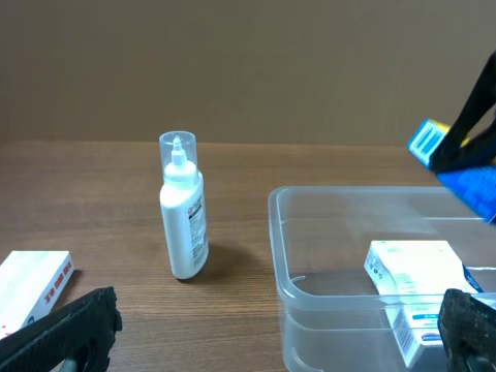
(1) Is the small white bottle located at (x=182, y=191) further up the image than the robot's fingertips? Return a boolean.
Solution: True.
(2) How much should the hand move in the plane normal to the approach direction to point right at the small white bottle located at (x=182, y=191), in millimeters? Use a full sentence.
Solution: The alignment correction needed for the small white bottle located at (x=182, y=191) in the end effector's frame is 84 millimeters left and 58 millimeters down.
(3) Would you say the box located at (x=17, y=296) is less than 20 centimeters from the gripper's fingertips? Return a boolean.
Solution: False
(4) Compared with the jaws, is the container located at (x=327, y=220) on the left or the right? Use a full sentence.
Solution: With the gripper as reference, the container located at (x=327, y=220) sits to the right.
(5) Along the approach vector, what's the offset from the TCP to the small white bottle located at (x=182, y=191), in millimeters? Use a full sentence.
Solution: The remaining forward travel before the fingers are even with the small white bottle located at (x=182, y=191) is 184 millimeters.
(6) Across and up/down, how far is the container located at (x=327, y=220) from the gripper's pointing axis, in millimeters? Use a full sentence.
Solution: To center the container located at (x=327, y=220) on the tool axis, the gripper moves 43 millimeters right and 95 millimeters down.
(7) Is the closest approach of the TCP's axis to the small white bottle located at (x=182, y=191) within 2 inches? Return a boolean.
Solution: False
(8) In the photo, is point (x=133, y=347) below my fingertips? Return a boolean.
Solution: True.
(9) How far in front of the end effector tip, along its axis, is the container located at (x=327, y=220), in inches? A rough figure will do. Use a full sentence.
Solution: Ignoring sideways offset, the container located at (x=327, y=220) is ahead of the fingertips along the gripper's pointing direction by 8 inches.
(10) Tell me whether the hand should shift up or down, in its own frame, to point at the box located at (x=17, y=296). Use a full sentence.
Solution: For pointing at the box located at (x=17, y=296), the required vertical shift in the gripper's own frame is down.
